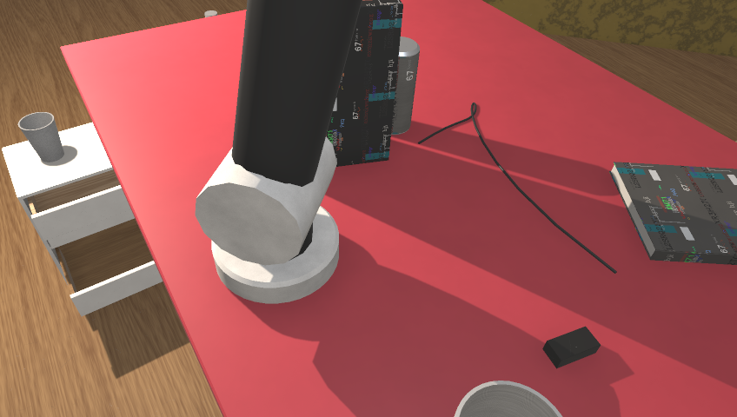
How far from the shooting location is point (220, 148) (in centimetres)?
73.9

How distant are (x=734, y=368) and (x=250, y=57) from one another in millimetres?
549

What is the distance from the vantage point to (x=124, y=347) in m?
1.441

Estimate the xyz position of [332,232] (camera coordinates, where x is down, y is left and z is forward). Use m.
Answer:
(0.027, 0.040, 0.584)

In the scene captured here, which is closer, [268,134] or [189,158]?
[268,134]

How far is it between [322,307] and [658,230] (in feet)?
1.370

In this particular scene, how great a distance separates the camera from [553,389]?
0.498m

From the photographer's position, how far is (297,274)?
539 millimetres

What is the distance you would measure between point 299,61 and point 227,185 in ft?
0.452

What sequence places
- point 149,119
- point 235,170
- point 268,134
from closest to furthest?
point 268,134 < point 235,170 < point 149,119

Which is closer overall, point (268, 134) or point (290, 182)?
point (268, 134)

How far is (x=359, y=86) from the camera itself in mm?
641

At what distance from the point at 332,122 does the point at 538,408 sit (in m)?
0.417

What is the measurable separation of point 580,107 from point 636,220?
0.269 metres

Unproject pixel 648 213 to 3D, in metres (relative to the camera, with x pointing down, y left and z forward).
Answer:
(0.006, -0.353, 0.658)

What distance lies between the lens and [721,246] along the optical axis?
62.2cm

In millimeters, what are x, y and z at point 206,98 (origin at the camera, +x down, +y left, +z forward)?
(-174, 257, 827)

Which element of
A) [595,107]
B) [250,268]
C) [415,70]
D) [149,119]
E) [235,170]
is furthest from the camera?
[595,107]

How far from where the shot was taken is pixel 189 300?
21.74 inches

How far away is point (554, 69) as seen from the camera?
94.8 cm

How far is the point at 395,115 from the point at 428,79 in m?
0.186

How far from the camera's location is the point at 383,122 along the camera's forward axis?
0.688m
